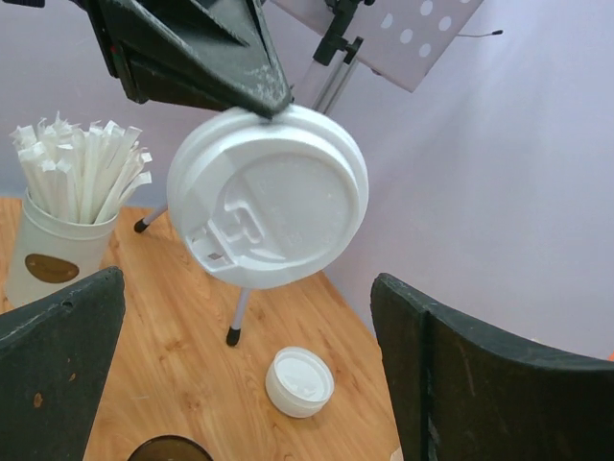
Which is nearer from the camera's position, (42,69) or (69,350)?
(69,350)

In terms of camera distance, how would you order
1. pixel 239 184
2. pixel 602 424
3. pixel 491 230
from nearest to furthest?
pixel 602 424 < pixel 239 184 < pixel 491 230

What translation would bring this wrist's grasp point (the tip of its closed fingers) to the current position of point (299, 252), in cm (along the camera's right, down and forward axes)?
(1.8, -0.7, 3.9)

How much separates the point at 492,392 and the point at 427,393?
30 mm

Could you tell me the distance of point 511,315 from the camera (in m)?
0.676

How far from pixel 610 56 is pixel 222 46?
2.147ft

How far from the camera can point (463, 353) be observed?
0.273ft

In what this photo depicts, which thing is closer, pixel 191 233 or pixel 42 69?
pixel 191 233

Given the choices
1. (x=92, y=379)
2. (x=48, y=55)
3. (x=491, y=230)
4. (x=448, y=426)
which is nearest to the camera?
(x=448, y=426)

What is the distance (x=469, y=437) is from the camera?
81mm

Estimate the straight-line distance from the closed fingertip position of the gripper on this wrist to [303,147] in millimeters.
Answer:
54

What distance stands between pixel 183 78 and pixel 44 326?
0.115 metres

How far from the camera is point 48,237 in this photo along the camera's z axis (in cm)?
42.6

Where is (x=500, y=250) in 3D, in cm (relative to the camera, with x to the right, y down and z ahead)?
(30.8, 3.2, 69.4)

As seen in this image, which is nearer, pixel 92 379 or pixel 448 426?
pixel 448 426

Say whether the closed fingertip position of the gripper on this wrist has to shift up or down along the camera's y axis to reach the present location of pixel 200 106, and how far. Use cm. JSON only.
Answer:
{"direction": "up", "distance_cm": 7.0}

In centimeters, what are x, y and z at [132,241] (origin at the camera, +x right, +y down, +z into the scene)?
(-30.1, 1.9, 68.4)

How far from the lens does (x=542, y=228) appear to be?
65.5 cm

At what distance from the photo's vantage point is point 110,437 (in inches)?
16.57

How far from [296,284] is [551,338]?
0.431 metres

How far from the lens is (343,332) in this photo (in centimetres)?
79.7

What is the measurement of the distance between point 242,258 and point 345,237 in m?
0.047

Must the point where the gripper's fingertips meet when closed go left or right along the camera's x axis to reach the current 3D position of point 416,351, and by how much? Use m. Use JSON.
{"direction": "right", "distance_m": 0.049}

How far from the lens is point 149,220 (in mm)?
695

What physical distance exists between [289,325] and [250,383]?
0.164 m

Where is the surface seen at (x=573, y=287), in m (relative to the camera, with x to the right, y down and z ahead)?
(0.377, 0.081, 0.626)

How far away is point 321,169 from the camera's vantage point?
0.166 metres
